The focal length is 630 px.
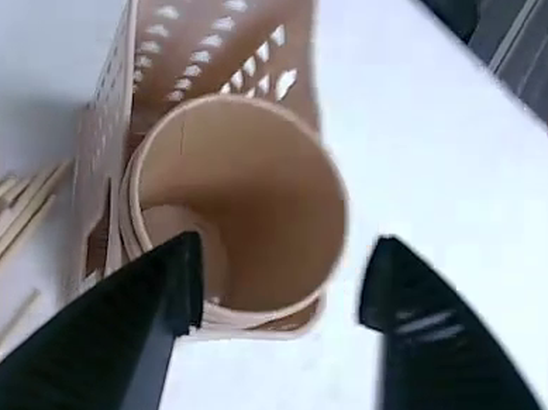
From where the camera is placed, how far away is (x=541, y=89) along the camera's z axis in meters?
1.623

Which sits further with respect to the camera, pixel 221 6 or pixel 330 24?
pixel 330 24

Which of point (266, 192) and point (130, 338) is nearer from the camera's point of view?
point (130, 338)

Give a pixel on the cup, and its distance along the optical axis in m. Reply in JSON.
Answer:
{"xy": [238, 199], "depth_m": 0.290}

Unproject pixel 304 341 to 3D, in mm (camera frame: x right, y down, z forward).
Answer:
(18, 82, 386)

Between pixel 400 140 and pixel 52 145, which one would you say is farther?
pixel 400 140

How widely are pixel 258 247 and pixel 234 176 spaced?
3.3 cm

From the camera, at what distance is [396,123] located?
0.454 metres

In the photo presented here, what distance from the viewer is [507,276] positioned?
0.463 metres

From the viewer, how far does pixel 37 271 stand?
0.333m

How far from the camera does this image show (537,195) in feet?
1.618

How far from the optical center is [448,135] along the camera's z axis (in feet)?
1.546

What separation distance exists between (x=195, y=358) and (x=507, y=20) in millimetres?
1530

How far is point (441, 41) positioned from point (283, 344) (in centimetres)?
26.6

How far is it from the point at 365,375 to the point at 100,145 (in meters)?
0.225

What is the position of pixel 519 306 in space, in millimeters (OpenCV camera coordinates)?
(172, 71, 460)

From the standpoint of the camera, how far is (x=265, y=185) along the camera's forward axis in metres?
0.267

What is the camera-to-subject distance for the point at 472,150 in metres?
0.478
